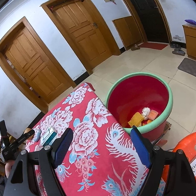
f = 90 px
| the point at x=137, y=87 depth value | 383 millimetres |
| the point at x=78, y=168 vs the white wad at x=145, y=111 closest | The point at x=78, y=168 |
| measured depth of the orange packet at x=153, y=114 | 398 millimetres |
